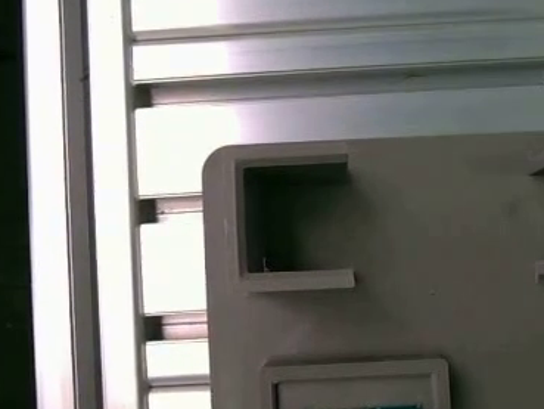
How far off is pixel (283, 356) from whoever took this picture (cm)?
roughly 18.8 cm
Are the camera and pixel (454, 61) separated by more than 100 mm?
yes
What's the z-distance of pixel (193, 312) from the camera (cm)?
roughly 20.0 cm
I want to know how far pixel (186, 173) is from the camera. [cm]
roughly 20.4 cm
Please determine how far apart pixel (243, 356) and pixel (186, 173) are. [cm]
roughly 6.5 cm
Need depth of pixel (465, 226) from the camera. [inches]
roughly 7.3 in
